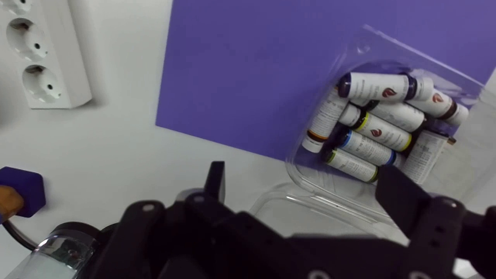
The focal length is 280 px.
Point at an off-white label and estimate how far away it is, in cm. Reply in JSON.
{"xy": [372, 86], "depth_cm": 25.4}
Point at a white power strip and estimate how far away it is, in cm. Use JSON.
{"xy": [40, 51], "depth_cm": 28.9}
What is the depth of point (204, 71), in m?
0.308
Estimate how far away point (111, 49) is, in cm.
30.8
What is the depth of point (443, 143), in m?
0.279
